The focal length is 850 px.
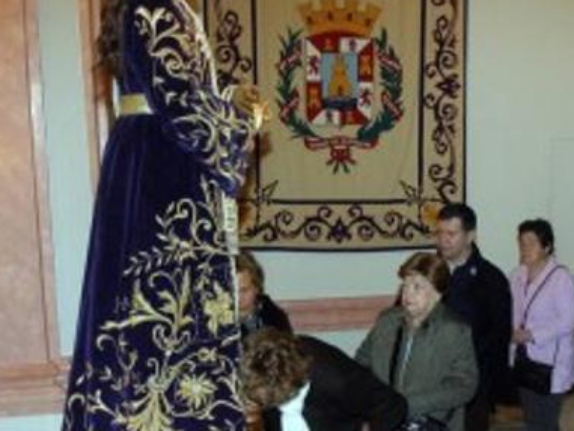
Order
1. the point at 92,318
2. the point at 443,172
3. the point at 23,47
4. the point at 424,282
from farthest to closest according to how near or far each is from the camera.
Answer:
the point at 443,172 → the point at 23,47 → the point at 424,282 → the point at 92,318

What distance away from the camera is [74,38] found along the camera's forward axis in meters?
4.47

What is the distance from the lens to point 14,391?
4.40 m

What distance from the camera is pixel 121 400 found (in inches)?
95.1

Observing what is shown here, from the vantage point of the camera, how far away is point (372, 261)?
661 cm

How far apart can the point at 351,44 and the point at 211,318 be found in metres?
4.31

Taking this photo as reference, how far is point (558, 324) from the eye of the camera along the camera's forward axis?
4.50 metres

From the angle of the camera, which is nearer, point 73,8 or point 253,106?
point 253,106

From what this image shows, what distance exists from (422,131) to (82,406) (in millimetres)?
4557

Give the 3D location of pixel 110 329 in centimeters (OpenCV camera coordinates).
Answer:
(-49, 32, 241)

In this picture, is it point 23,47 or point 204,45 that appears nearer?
point 204,45

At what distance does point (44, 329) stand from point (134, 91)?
2358 millimetres

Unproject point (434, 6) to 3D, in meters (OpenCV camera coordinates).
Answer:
(1.12, -1.57, 6.46)

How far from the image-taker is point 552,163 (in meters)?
6.78

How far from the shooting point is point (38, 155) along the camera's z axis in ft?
14.4

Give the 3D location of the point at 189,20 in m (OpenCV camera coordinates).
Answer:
(-0.27, -0.55, 2.46)

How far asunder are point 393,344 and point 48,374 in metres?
1.89

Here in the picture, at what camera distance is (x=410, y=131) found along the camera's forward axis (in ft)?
21.4

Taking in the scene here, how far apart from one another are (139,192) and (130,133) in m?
0.17

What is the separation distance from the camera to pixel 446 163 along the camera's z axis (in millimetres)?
6569

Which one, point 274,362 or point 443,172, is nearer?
point 274,362

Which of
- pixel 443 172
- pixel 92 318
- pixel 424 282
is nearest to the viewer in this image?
pixel 92 318

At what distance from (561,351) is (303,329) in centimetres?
239
